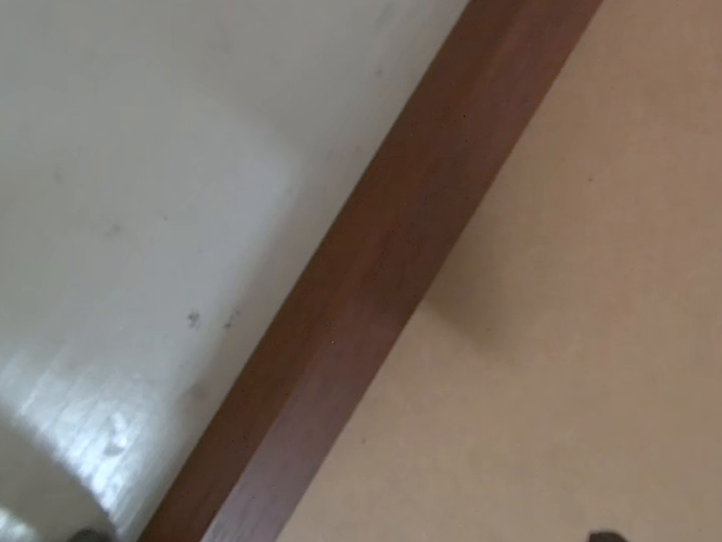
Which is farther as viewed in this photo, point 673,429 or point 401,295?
point 673,429

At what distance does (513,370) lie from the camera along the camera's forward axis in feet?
0.440

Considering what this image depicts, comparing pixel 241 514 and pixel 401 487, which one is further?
pixel 401 487

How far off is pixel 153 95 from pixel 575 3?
79 mm

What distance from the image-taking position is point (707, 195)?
157mm

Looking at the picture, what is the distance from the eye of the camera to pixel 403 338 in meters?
0.111

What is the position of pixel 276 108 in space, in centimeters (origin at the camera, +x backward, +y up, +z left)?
(-8.8, 2.5, 1.4)

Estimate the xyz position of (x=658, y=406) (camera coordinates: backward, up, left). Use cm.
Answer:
(-17.8, -4.1, -9.6)

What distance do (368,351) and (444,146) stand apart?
0.038 meters

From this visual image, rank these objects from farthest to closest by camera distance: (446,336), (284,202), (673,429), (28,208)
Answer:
(673,429) > (446,336) > (284,202) > (28,208)

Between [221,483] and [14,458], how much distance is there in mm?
33

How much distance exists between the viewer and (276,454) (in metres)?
0.097

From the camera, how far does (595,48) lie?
116 mm

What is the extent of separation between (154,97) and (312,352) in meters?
0.046

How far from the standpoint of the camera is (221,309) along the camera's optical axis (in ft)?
0.312

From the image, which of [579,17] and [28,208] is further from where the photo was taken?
[579,17]

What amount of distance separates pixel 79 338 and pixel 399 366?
2.38 inches

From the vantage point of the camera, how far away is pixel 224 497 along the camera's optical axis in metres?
0.093

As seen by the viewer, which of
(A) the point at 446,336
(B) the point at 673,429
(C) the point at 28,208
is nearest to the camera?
(C) the point at 28,208

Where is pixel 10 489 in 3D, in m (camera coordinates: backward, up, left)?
(-0.085, -0.032, 0.056)

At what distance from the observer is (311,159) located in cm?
9.5

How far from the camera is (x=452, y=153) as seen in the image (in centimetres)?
9.8

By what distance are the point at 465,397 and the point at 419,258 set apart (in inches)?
1.63
